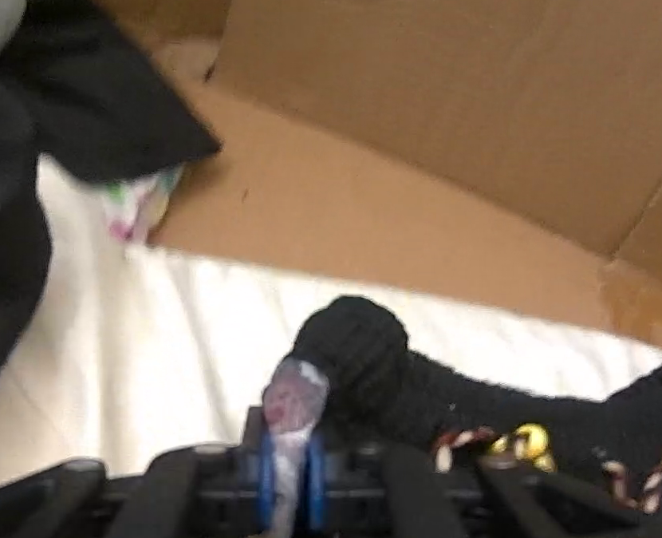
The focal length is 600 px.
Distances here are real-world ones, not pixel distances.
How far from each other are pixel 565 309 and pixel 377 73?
0.580 ft

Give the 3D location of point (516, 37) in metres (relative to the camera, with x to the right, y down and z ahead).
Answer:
(0.105, -0.128, 0.300)

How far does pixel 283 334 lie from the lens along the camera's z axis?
0.228 m

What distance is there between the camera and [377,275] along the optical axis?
11.43 inches

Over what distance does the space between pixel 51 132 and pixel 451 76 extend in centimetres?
22.1

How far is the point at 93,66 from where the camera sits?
0.260 m

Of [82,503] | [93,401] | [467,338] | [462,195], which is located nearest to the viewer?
[82,503]

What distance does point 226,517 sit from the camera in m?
0.092

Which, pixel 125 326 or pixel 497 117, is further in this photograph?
pixel 497 117

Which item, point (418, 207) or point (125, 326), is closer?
point (125, 326)

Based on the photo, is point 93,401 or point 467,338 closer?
point 93,401

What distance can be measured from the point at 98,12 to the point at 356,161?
17.5 cm

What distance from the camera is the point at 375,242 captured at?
306 millimetres

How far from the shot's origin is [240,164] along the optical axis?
1.047 ft

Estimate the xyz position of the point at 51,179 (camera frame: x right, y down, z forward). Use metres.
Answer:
(-0.095, -0.031, 0.185)

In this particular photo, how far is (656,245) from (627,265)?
26mm

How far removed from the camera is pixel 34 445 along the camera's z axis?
153 millimetres

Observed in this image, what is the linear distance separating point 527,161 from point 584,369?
0.138 m

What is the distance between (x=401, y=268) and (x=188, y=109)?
5.38 inches

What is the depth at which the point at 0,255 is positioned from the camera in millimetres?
136

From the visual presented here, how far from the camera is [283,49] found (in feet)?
1.121

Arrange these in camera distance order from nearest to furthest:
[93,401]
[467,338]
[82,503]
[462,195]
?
[82,503]
[93,401]
[467,338]
[462,195]

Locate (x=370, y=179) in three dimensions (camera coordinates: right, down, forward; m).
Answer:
(0.023, -0.053, 0.345)
